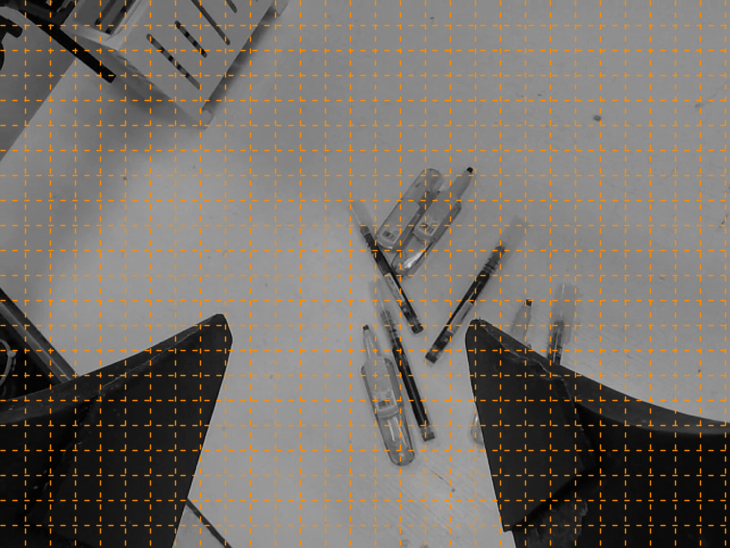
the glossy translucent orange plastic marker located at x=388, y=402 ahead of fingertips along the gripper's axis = 6.9 cm
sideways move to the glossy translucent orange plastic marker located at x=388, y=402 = right: 2.4 cm
